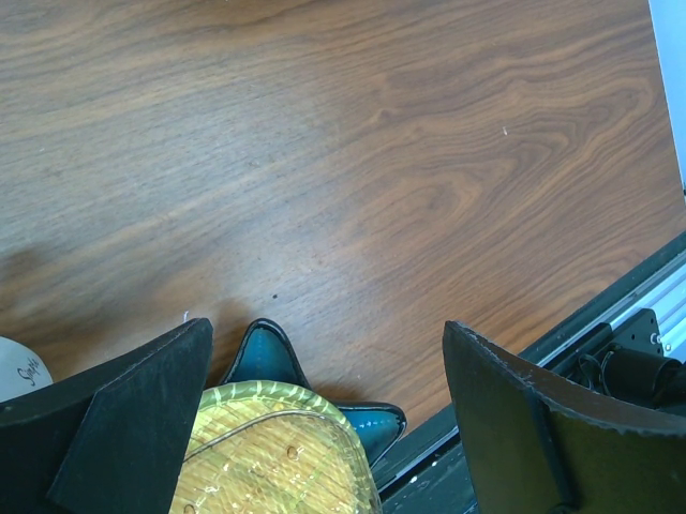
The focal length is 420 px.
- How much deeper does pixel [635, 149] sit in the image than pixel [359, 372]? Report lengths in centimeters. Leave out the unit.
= 15.4
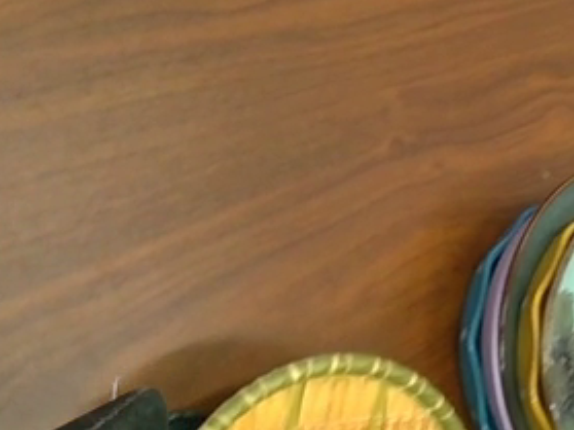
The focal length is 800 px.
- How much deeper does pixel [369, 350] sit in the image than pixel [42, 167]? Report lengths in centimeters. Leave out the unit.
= 7.2
